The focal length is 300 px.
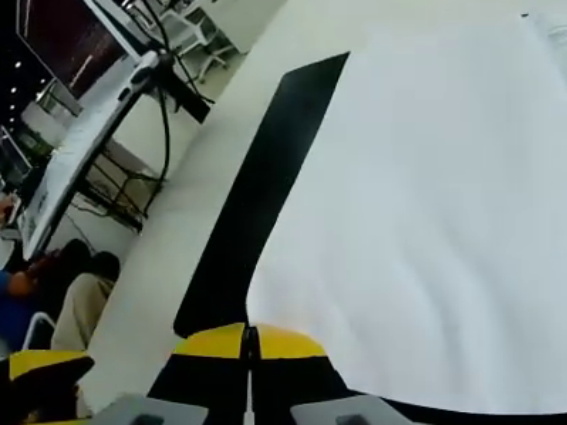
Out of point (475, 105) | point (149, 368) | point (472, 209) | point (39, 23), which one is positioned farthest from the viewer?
point (39, 23)

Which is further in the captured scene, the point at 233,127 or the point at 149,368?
the point at 233,127

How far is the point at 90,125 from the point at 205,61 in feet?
9.608

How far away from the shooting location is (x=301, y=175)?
0.771 ft

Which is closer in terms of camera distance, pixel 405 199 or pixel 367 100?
pixel 405 199

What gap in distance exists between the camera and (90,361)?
4.38 inches

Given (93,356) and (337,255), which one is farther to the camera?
(93,356)

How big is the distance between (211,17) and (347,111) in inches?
104.12

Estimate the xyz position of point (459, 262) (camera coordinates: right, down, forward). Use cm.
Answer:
(8.9, 2.5, 13.1)

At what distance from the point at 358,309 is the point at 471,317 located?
0.199 ft

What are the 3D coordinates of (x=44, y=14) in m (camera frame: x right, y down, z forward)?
(-0.317, -0.271, 0.242)

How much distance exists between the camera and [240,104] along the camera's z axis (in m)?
0.380

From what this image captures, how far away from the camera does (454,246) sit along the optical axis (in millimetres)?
137

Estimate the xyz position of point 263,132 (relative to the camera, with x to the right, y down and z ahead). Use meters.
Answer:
(-0.020, -0.083, 0.307)

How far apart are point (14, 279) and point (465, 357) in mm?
1406

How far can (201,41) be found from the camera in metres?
2.498

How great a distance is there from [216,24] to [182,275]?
2.697m

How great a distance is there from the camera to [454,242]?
138 millimetres

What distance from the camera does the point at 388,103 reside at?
222 millimetres

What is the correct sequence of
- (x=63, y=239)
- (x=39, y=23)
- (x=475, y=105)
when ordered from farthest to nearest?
(x=63, y=239), (x=39, y=23), (x=475, y=105)

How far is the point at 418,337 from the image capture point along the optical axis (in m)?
0.124

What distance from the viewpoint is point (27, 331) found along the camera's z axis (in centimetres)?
79.5

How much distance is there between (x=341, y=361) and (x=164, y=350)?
153 mm
